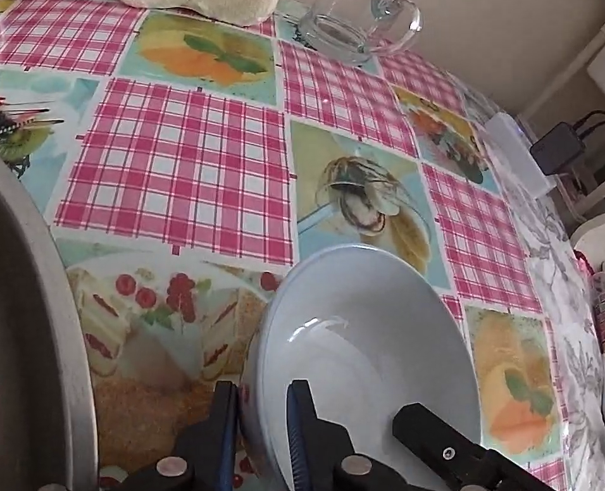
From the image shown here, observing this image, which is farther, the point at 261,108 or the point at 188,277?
the point at 261,108

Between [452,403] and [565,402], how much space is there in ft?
0.68

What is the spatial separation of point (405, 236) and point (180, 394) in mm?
177

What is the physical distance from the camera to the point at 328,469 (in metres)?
0.08

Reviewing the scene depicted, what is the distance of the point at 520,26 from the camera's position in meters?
0.47

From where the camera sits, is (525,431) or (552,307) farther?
(552,307)

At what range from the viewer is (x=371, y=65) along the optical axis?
1.287 ft

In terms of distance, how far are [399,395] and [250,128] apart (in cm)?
18.2

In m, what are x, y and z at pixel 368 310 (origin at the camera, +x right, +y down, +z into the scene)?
(0.029, 0.028, 0.168)

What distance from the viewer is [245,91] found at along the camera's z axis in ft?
0.86

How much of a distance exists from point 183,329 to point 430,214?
20.2cm

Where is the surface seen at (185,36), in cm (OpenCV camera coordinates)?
(-8.8, -17.2, 27.2)

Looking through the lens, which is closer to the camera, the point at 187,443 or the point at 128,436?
the point at 187,443

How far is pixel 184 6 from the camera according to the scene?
0.29 metres

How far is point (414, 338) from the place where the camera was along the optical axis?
0.558ft

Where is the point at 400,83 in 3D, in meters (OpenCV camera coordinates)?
(0.112, -0.180, 0.396)

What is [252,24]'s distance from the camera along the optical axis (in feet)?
1.05

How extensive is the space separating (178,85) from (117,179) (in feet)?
0.31

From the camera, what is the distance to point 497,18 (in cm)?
45.9

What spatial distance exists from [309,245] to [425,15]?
0.45 m

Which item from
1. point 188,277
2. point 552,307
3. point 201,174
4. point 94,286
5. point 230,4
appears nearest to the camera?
point 94,286

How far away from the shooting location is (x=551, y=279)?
34.8 centimetres

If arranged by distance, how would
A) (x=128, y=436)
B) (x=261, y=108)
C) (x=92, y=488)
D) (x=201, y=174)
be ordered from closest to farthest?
(x=92, y=488)
(x=128, y=436)
(x=201, y=174)
(x=261, y=108)
